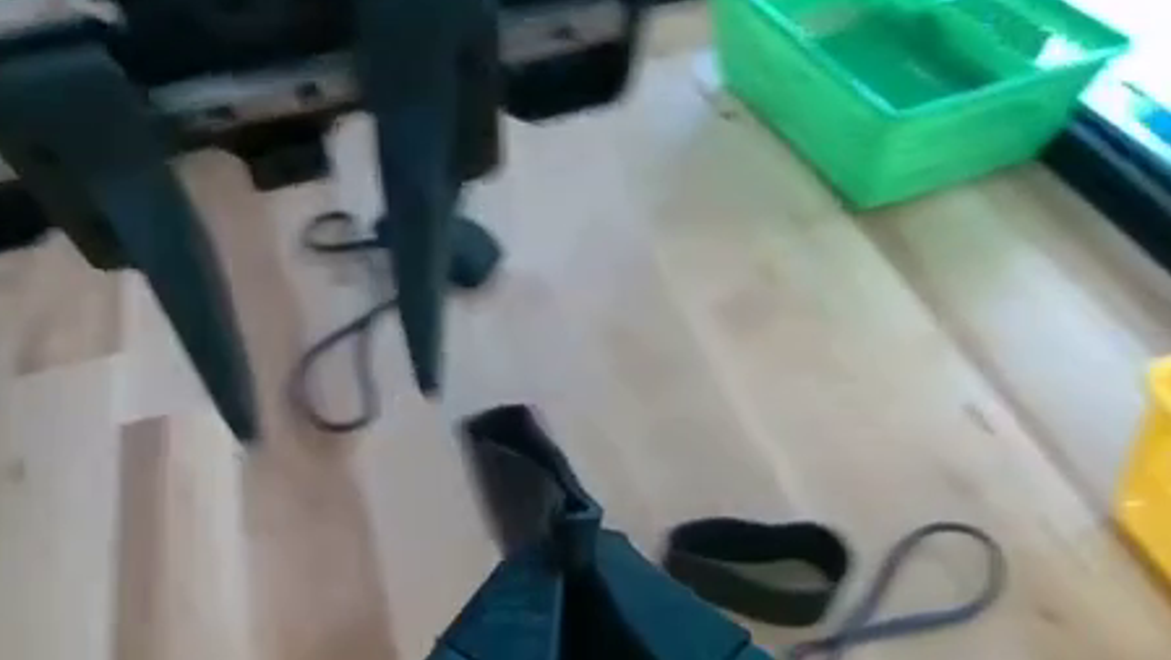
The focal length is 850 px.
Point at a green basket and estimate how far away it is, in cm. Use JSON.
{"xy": [914, 61], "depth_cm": 41.6}
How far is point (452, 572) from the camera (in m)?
0.273
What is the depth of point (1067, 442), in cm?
28.3
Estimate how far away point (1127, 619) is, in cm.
24.5
